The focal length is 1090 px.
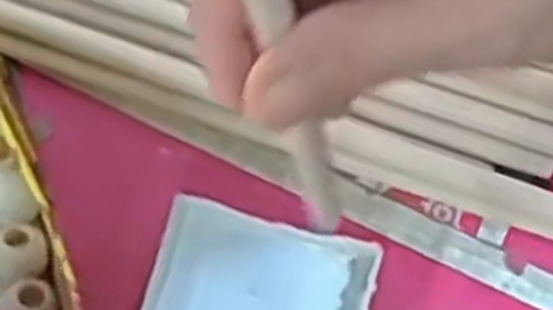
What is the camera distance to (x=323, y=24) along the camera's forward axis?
9.92 inches

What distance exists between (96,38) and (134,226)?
72 millimetres

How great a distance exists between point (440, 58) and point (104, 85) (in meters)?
0.187

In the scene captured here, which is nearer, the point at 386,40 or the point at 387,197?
the point at 386,40

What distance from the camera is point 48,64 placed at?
0.412m

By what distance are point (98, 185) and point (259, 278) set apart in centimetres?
6.6

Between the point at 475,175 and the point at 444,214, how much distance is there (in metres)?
0.021

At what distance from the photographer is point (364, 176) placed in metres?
0.400

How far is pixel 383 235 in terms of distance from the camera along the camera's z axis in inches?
15.51

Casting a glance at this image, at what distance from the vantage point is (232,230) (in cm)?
39.0

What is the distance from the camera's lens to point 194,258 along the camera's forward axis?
1.278 feet

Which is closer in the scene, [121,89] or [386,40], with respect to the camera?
[386,40]

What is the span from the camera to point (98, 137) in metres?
0.405

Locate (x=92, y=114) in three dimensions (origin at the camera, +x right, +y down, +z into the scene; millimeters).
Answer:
(-68, -15, 411)

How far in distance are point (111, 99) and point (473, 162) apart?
0.135 metres

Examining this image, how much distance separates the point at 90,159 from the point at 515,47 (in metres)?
0.195

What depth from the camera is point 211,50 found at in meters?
0.257

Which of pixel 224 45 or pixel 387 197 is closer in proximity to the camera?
pixel 224 45

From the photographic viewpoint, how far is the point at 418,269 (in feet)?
1.282

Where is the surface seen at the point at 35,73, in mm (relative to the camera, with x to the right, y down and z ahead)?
(-89, -30, 418)

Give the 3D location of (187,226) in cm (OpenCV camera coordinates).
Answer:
(-3.1, 2.5, 38.8)
